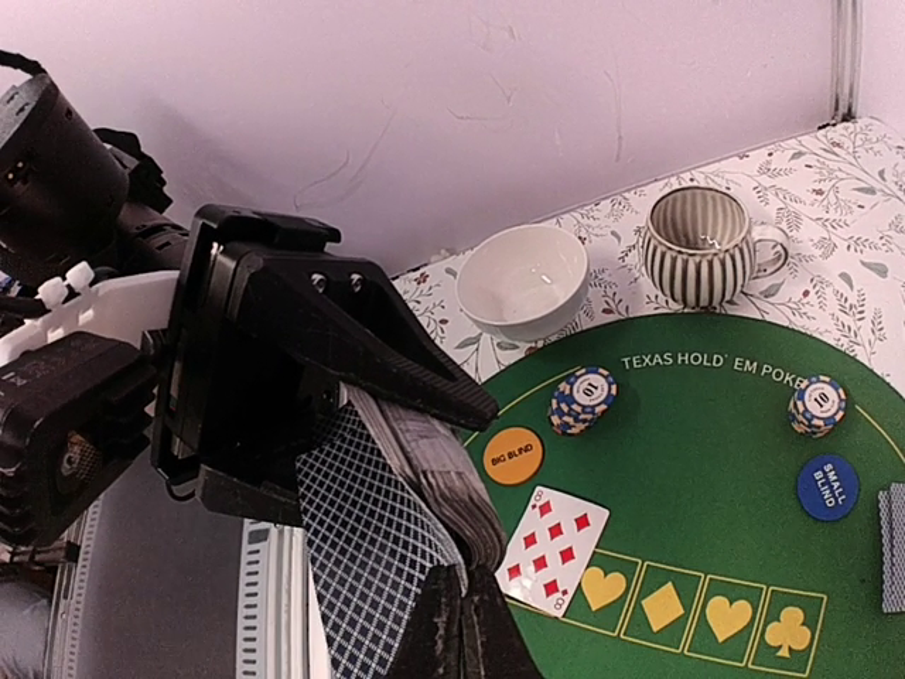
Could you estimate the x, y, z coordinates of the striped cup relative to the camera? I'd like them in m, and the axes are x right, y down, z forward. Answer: [0.192, -0.053, 0.334]
